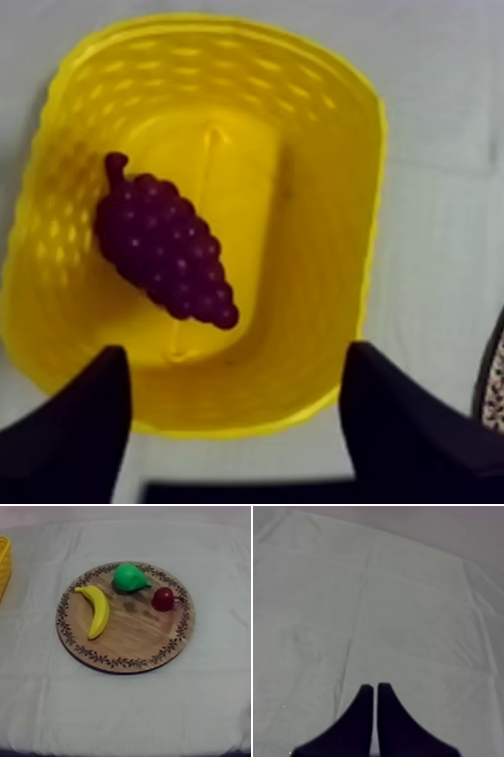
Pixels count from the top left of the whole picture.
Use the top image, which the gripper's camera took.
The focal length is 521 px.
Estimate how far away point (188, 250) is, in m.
0.328
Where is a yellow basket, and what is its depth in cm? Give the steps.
Location: (362, 174)
Edge pixels: (19, 196), (372, 257)
Apparent size = √((372 − 19)² + (257 − 196)²) = 358 px
Physical size ≈ 19.0 cm
Distance = focal length × physical size / apparent size = 521 × 19.0 / 358 = 27.7 cm
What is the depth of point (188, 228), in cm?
33.1
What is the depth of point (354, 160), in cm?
29.8
